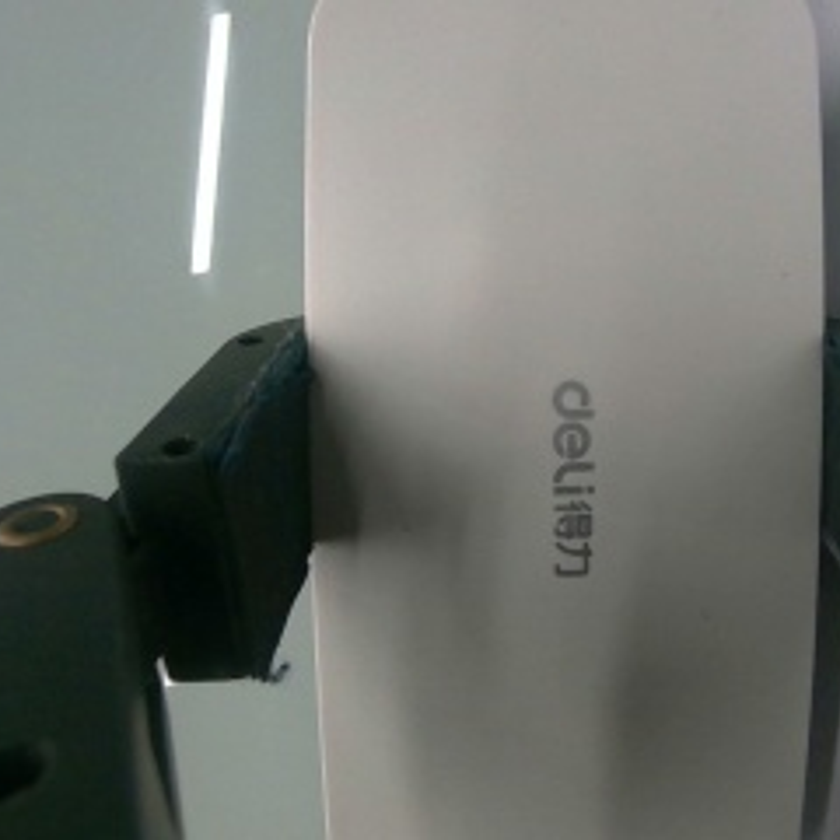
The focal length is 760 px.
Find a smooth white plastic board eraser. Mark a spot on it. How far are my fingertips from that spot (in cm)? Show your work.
Where the fingertips would meet: at (551, 387), depth ≈ 10.8 cm
Smooth white plastic board eraser: at (565, 152), depth ≈ 9.4 cm
Forward = object depth − fingertip depth = 9.4 − 10.8 = -1.4 cm
Right of the fingertips ≈ 0.1 cm
Down from the fingertips ≈ -2.9 cm
Straight-line distance = √(forward² + right² + down²) = √((-1.4)² + 0.1² + (-2.9)²) = 3.2 cm
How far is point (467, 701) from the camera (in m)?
0.10
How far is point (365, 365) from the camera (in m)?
0.10
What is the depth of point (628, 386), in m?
0.09
